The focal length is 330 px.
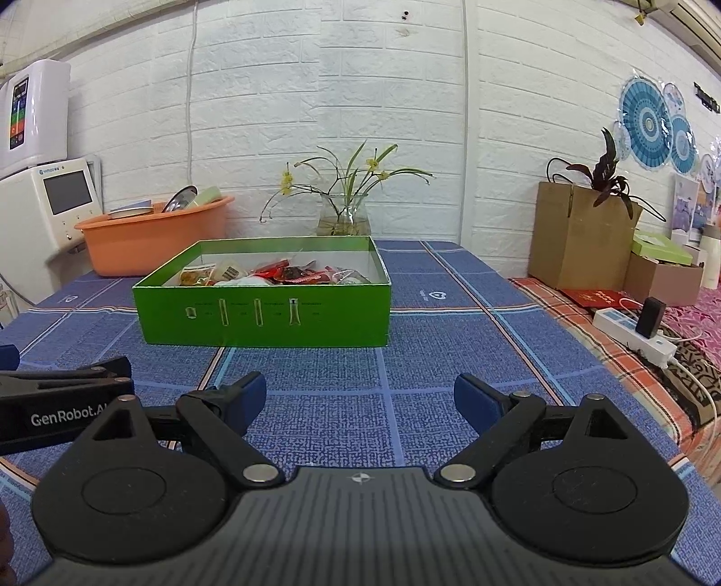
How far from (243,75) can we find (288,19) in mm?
176

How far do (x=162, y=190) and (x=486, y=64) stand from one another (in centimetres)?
87.1

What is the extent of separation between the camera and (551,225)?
0.723 meters

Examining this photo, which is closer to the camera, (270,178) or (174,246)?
(174,246)

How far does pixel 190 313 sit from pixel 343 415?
0.629 feet

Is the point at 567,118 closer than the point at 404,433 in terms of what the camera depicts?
No

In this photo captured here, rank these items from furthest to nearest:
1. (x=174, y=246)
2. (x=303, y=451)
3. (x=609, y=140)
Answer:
(x=609, y=140) → (x=174, y=246) → (x=303, y=451)

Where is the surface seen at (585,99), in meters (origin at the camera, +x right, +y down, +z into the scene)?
(0.631, -0.545, 0.675)

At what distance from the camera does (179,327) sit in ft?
1.059

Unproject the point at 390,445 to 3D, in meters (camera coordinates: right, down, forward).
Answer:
(0.020, 0.109, 0.222)

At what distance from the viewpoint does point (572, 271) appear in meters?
0.695

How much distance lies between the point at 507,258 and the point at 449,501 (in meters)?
0.888

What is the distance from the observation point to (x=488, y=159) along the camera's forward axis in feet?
2.435

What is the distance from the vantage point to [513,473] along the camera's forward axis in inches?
2.06

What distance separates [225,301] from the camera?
1.034 ft

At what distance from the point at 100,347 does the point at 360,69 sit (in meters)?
0.739

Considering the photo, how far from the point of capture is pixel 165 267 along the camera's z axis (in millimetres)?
382

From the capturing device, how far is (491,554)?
3.5 cm

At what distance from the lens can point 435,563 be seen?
3.5 cm

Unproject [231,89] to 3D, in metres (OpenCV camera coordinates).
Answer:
(-0.306, -0.478, 0.643)

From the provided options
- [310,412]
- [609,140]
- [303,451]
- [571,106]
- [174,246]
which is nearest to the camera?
[303,451]

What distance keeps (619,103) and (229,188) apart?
3.785 ft
